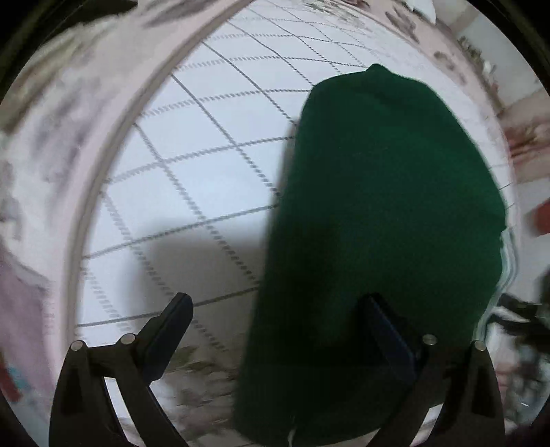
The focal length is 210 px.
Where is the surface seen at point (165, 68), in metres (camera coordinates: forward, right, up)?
(0.147, -0.116, 0.172)

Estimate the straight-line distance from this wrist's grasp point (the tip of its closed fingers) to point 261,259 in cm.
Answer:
2.7

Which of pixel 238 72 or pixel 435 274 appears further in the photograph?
pixel 238 72

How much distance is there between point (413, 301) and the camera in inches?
4.27

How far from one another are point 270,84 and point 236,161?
9.2 centimetres

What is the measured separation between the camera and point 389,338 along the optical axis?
3.20 inches

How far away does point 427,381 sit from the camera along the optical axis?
0.043 m

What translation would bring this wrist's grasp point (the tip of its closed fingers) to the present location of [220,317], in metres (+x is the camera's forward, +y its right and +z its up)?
(0.009, -0.040, -0.026)

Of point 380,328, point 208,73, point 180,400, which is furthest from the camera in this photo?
point 208,73

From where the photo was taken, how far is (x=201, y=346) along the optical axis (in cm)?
13.4

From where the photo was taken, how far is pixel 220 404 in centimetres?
13.0

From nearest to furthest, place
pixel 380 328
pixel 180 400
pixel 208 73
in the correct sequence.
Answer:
pixel 380 328 → pixel 180 400 → pixel 208 73

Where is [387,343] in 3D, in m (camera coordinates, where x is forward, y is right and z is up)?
(0.082, 0.054, -0.053)

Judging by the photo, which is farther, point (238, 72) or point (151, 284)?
point (238, 72)

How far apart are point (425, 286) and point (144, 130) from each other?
24.4 cm

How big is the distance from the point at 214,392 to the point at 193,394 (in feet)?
0.061

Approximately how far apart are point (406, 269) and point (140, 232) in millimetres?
185

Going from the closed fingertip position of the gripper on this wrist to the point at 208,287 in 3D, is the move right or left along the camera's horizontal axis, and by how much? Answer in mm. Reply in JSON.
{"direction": "left", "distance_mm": 48}

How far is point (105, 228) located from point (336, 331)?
0.600 ft

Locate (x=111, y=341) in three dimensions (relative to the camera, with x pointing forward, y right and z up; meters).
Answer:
(0.117, -0.136, -0.089)

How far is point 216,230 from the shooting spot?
0.145 metres

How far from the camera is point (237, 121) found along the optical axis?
0.156 m

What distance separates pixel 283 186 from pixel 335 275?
7.6 cm

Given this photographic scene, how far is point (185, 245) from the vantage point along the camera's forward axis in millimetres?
140

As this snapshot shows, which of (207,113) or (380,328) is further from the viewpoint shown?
(207,113)

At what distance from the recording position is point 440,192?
0.119 meters

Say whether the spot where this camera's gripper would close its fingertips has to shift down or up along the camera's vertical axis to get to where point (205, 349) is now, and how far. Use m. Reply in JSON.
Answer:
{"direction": "down", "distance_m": 0.052}
